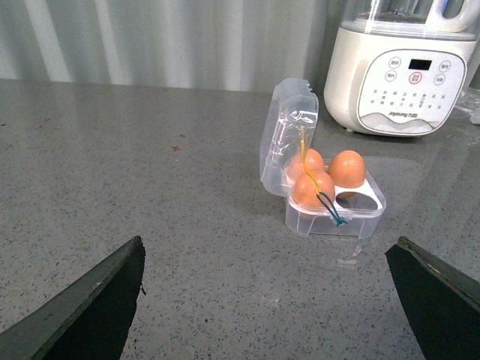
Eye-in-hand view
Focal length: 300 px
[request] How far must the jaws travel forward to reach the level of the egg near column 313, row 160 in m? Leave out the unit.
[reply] 0.217
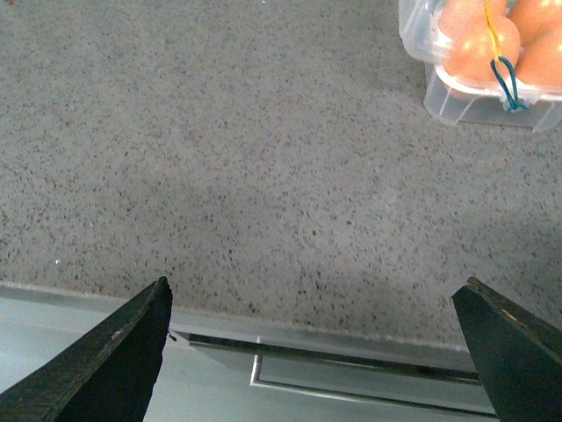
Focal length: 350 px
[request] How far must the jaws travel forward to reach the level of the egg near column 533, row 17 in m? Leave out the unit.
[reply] 0.191
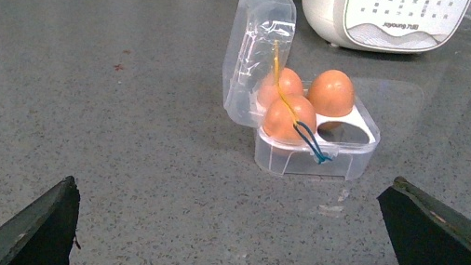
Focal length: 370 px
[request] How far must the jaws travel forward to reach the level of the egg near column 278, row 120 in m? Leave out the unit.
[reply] 0.171
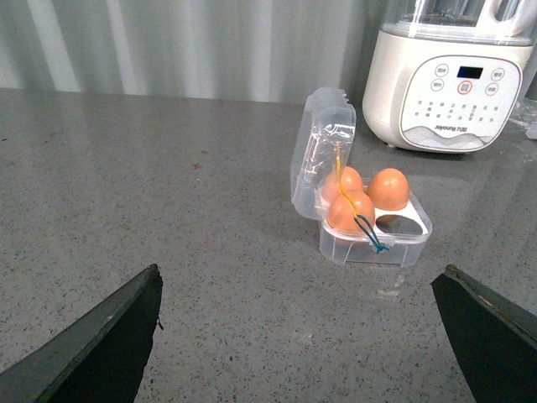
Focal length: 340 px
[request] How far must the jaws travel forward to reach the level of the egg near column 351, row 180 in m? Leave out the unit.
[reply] 0.217
